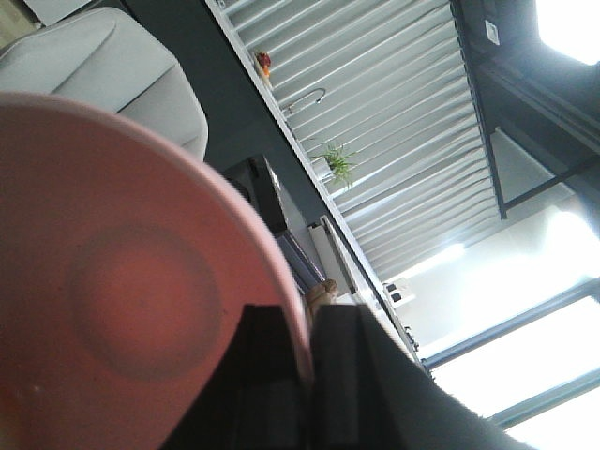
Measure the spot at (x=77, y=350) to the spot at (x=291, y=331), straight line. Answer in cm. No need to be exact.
~11 centimetres
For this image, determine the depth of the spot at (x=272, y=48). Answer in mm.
~3806 millimetres
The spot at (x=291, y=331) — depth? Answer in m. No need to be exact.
~0.10 metres
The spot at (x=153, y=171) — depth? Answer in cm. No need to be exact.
~14 centimetres
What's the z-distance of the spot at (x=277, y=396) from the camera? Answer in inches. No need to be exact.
~3 inches
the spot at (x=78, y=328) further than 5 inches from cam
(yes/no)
yes
